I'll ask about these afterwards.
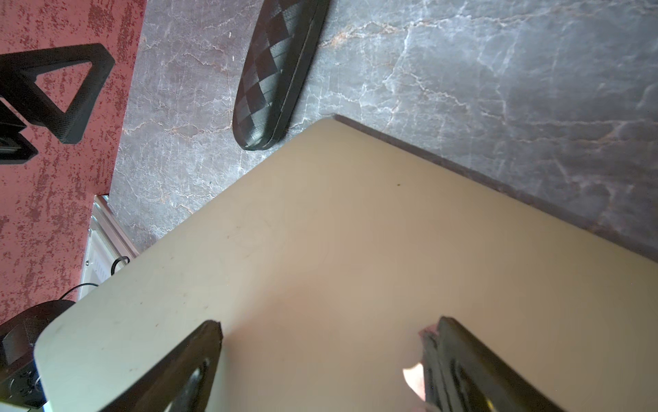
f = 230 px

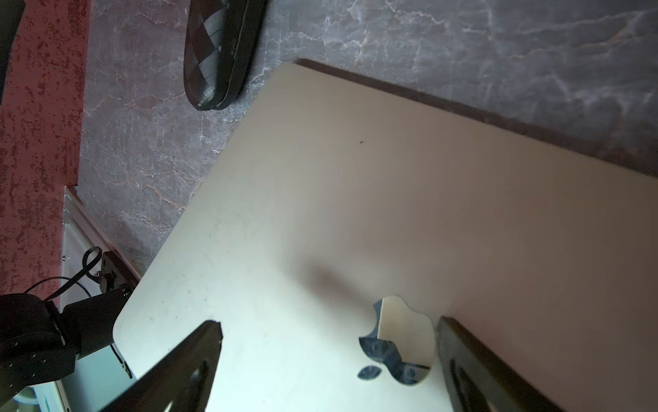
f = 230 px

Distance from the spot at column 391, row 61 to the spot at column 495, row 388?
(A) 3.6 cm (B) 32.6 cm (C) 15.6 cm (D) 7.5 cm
(C) 15.6 cm
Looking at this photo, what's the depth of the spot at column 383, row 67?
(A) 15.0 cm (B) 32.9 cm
(A) 15.0 cm
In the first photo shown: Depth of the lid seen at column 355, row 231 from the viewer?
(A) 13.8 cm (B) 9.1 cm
(A) 13.8 cm
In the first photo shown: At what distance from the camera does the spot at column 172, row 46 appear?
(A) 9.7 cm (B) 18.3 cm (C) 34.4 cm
(C) 34.4 cm
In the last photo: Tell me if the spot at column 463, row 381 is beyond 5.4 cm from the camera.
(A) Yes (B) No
(A) Yes
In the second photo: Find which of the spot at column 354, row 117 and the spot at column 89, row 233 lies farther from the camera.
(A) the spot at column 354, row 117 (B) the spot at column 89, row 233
(B) the spot at column 89, row 233
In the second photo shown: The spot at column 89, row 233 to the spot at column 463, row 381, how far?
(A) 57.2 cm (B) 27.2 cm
(A) 57.2 cm
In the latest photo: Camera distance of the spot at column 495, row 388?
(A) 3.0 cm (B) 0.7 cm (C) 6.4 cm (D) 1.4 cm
(C) 6.4 cm
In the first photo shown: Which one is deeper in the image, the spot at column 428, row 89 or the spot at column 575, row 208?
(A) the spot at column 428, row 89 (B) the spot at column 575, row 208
(A) the spot at column 428, row 89
